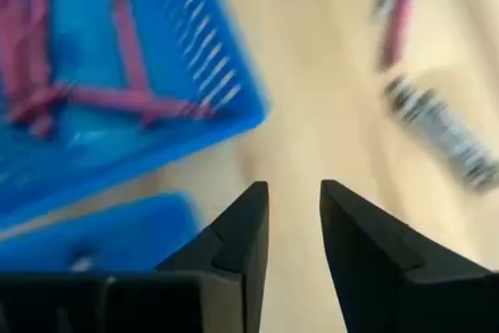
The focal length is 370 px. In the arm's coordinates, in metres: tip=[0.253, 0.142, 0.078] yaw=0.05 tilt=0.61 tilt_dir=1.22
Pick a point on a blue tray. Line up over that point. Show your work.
Blue tray: pixel (232, 94)
Spot straight below the gripper: (236, 198)
Gap right in the image ≈ -0.011 m
Gap up in the image ≈ 0.046 m
Image right, in the arm's axes = (cos(yaw), sin(yaw)) = (cos(0.05), sin(0.05)) = (0.999, 0.050)
Image up, in the arm's axes = (-sin(yaw), cos(yaw)) = (-0.050, 0.999)
Move = gap right × image right + gap up × image up = -0.011 × (0.999, 0.050) + 0.046 × (-0.050, 0.999) = (-0.013, 0.045) m
Goal = tip + move = (0.253, 0.142) + (-0.013, 0.045) = (0.240, 0.187) m
Distance to move = √((-0.013)² + 0.045²) = 0.047 m
Lined up to begin with (within 0.02 m)? 0.047 ≥ 0.02, so no
